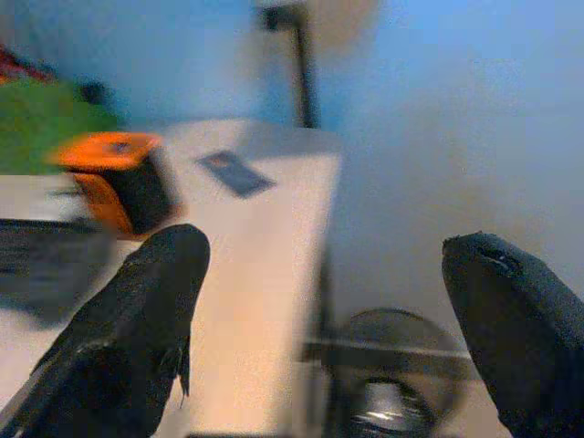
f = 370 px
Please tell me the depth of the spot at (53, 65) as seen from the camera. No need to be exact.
around 58 centimetres
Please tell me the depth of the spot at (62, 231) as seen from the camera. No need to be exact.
around 29 centimetres
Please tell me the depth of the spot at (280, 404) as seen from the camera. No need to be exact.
around 20 centimetres
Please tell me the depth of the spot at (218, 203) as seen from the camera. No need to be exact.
around 37 centimetres
